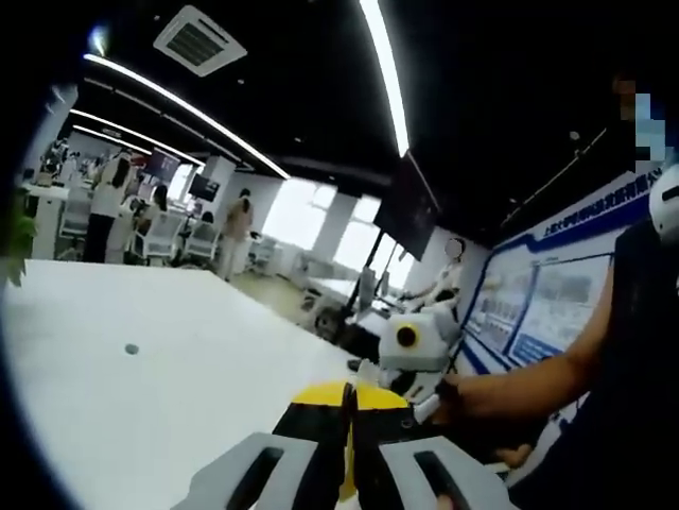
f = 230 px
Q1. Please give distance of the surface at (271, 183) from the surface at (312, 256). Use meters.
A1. 2.276m

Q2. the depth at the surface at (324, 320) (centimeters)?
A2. 242.4cm

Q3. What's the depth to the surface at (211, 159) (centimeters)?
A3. 448.5cm

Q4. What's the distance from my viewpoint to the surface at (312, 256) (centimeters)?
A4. 470.8cm

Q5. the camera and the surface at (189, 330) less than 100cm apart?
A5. yes

